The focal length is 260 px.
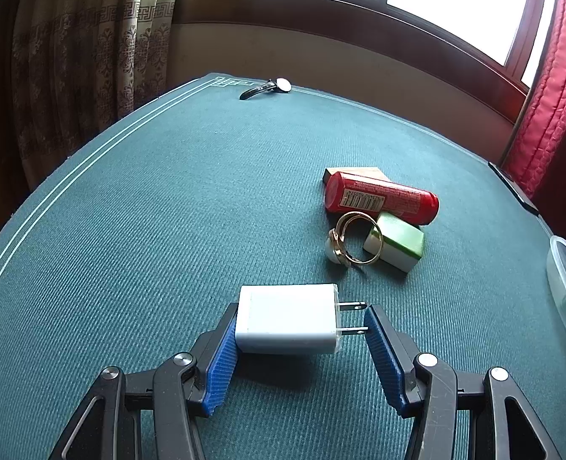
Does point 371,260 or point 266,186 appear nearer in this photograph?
point 371,260

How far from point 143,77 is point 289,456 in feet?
2.713

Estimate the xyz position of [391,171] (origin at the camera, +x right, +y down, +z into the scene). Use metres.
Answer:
(0.121, -0.066, 0.269)

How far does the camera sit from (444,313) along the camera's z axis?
14.6 cm

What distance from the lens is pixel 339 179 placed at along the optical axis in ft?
0.568

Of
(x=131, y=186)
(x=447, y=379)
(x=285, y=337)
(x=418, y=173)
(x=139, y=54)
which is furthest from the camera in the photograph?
(x=139, y=54)

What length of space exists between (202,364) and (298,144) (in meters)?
0.244

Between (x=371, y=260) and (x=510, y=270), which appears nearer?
(x=371, y=260)

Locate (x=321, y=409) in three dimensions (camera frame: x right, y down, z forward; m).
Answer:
(0.016, 0.083, 0.099)

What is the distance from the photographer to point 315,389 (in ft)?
0.347

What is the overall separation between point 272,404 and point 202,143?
0.233 meters

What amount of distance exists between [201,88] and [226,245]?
0.358 metres

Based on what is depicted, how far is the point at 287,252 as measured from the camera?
0.536 feet

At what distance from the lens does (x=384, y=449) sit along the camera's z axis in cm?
8.4

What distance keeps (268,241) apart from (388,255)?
81 mm

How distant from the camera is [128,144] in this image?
22.8 centimetres

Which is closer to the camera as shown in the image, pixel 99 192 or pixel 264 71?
pixel 99 192

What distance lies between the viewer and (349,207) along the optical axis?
7.03 inches

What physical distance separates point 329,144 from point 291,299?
8.81 inches

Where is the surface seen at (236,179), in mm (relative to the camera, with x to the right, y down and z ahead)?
(-38, -41, 207)

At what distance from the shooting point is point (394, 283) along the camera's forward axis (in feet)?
0.521

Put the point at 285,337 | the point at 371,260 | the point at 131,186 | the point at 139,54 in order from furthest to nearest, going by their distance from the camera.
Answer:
the point at 139,54 > the point at 131,186 > the point at 371,260 > the point at 285,337

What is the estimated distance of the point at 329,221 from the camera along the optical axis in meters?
0.190
